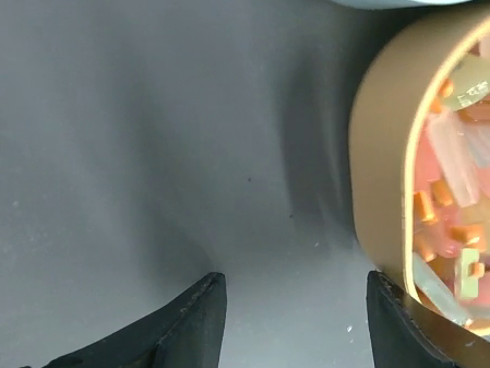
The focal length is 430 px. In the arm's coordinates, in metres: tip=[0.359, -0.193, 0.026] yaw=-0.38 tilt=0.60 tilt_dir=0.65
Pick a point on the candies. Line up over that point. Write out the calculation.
Candies: at (489, 244)
Spot straight below the gripper: (286, 270)
Offset right in the picture ~ 0.063 m
Offset up in the picture ~ 0.013 m
Picture right, in the arm's axes = (cos(yaw), sin(yaw)) = (cos(-0.38), sin(-0.38)) = (0.929, -0.371)
Picture up, in the arm's axes = (-sin(yaw), cos(yaw)) = (0.371, 0.929)
Move = offset right * picture right + offset up * picture up = 0.063 * (0.929, -0.371) + 0.013 * (0.371, 0.929) = (0.063, -0.011) m
New position = tip + move = (0.359, -0.193) + (0.063, -0.011) = (0.422, -0.204) m
Distance to move = sqrt(0.063**2 + (-0.011)**2) = 0.064 m
Lined up before the move (within 0.02 m)? 0.064 >= 0.02, so no
